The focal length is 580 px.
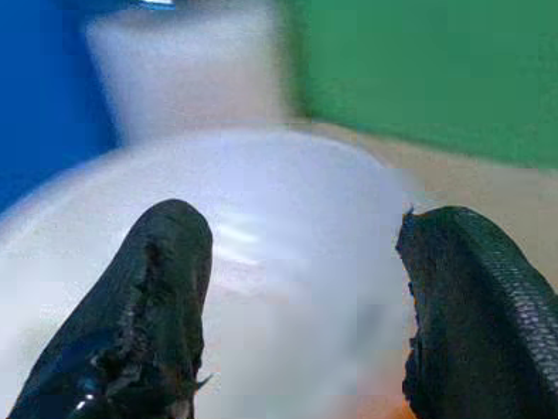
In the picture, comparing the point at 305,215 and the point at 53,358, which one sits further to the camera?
the point at 305,215

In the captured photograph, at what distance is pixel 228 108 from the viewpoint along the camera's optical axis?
0.320 metres

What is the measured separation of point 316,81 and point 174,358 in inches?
12.39

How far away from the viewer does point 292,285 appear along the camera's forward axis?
0.237 meters

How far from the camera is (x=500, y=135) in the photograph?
0.321 metres

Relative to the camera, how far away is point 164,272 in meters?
0.079

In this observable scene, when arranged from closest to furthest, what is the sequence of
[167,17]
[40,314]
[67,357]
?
[67,357]
[40,314]
[167,17]

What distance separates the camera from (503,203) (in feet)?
0.995

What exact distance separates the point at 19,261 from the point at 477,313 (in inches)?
7.38

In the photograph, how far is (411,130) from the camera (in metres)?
0.351

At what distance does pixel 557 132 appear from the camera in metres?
0.303

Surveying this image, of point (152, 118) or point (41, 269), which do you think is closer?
point (41, 269)

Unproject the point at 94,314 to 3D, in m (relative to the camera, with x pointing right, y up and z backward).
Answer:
(-0.022, -0.013, -0.070)

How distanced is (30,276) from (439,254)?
0.175 m

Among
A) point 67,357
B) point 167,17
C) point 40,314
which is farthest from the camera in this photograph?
point 167,17

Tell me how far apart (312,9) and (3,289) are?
233 mm

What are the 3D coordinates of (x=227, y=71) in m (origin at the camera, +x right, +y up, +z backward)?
(-0.028, 0.075, -0.309)

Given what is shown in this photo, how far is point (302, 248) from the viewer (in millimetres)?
238

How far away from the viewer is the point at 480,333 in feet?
0.236

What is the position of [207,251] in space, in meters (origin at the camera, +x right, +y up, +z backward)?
(-0.013, -0.007, -0.103)

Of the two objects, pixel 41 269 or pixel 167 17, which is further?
pixel 167 17

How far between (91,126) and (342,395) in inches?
11.02

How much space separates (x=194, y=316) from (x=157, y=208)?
0.020 m
